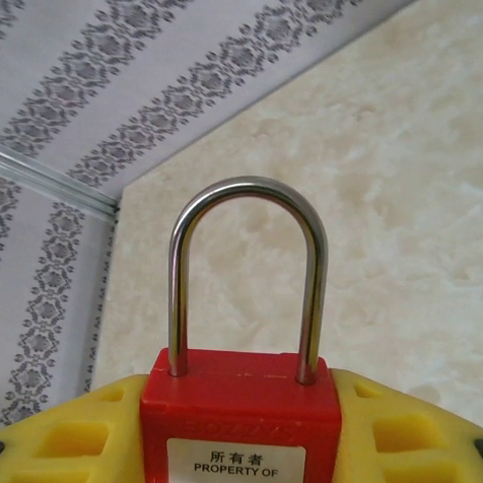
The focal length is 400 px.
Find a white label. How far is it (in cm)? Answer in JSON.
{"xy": [199, 464], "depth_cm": 7.8}
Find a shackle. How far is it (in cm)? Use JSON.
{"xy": [258, 187], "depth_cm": 7.2}
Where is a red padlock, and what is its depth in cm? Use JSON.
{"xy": [231, 418], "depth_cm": 7.4}
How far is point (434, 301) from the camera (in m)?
0.330
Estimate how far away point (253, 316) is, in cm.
46.5
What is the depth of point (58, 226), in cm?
78.6
